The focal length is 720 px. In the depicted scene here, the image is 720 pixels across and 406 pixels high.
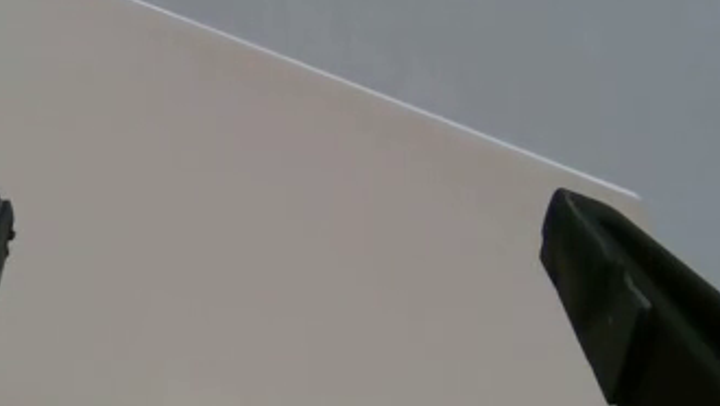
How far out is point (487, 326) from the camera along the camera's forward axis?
42.4cm

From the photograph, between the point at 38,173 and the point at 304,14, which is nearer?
the point at 38,173

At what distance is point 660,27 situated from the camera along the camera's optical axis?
2.288ft

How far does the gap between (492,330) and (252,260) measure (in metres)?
0.142

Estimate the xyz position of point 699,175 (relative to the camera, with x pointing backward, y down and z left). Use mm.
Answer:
(-776, -26, -328)

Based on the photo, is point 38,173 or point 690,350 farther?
point 38,173

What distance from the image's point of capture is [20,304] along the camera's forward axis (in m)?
0.321

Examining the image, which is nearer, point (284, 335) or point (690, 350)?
point (690, 350)

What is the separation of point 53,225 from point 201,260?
82 mm

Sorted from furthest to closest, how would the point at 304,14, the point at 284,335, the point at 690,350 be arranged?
1. the point at 304,14
2. the point at 284,335
3. the point at 690,350

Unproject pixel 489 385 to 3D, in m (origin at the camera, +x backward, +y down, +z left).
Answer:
(-0.393, 0.097, -0.066)

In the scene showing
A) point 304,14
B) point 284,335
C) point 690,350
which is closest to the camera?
point 690,350

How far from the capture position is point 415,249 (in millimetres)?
449

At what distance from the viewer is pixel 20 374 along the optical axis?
0.973ft

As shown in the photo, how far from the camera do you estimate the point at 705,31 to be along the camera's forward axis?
694 mm

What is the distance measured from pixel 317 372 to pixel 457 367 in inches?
3.15

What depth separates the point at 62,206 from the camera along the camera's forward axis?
372 mm

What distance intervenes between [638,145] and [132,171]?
0.511 m

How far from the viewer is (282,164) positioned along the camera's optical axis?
0.463 metres

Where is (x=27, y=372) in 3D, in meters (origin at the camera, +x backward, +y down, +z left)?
(-0.299, 0.076, 0.149)

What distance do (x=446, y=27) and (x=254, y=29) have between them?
18.2cm

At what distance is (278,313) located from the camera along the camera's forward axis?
375 mm

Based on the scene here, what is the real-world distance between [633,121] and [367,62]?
26.2 centimetres
